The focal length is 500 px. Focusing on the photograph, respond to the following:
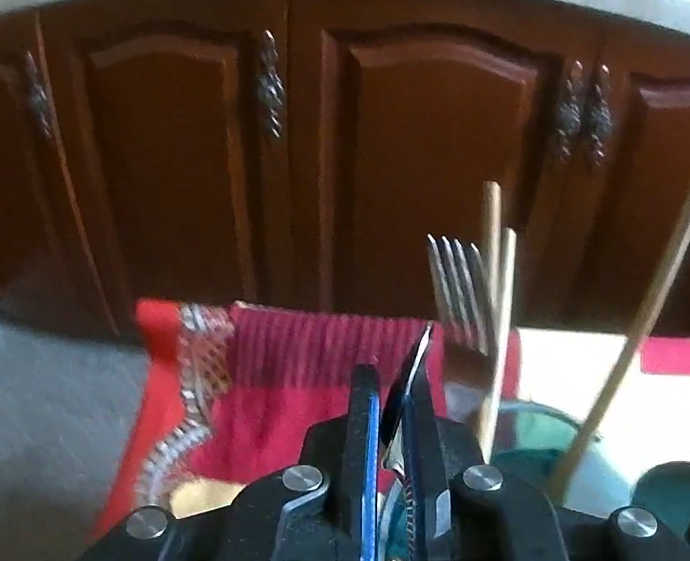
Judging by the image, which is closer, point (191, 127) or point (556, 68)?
point (556, 68)

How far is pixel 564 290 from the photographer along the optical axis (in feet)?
2.547

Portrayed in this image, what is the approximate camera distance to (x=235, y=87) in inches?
24.85

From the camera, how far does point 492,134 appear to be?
2.064 ft

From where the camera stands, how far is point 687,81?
1.725ft

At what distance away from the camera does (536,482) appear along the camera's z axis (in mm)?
192

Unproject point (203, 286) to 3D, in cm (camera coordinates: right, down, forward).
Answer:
(-25.5, 1.2, 87.4)

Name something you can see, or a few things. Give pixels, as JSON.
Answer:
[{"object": "spoon", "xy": [402, 401]}]

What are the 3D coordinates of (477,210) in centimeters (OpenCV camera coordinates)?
(19.3, -10.2, 70.7)

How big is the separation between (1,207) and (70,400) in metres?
0.424

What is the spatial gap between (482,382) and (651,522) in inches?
4.07

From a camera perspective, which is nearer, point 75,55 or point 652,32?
point 652,32

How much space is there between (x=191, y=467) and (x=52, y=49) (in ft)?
2.151

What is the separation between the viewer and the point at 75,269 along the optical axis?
0.888m

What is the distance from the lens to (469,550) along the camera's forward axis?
0.226ft

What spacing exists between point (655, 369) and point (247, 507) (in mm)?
340

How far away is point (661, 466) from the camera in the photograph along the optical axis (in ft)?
0.476

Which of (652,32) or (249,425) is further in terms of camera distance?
(652,32)
